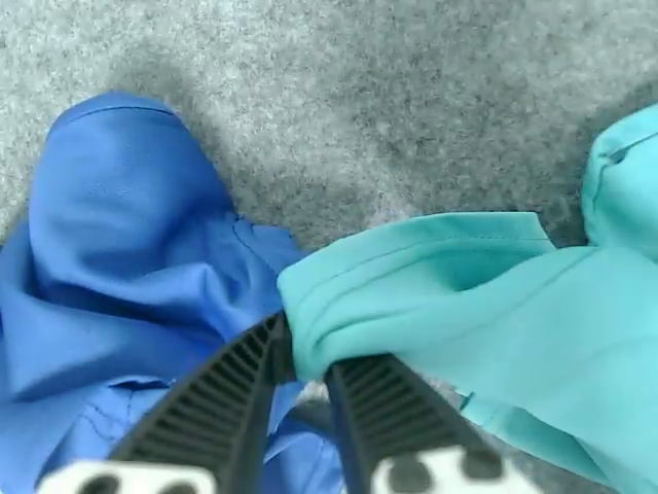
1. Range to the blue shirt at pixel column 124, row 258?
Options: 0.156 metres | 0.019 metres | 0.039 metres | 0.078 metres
0.156 metres
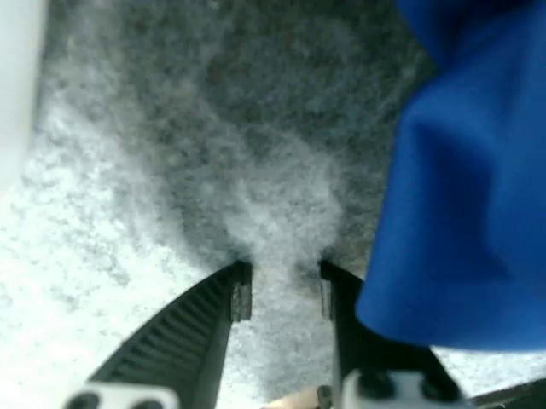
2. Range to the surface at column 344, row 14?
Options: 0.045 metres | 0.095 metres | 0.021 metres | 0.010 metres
0.095 metres
